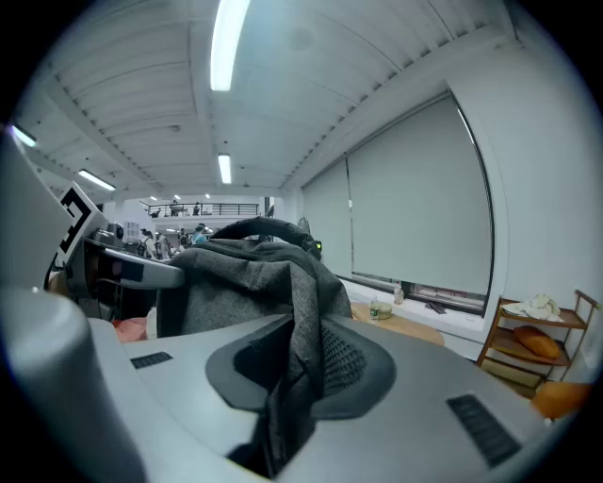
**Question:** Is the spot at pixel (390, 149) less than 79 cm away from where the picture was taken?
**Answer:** Nope.

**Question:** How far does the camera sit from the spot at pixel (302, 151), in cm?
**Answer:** The range from the camera to the spot at pixel (302, 151) is 314.0 cm.

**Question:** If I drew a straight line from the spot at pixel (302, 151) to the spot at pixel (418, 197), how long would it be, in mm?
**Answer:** From the spot at pixel (302, 151) to the spot at pixel (418, 197) it is 2752 mm.

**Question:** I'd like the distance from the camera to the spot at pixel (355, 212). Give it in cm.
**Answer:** Measured from the camera, the spot at pixel (355, 212) is 250.4 cm away.

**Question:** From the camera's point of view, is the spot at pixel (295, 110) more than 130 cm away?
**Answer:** Yep.

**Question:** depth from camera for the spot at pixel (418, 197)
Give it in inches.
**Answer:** The z-distance from the camera to the spot at pixel (418, 197) is 57.9 in.

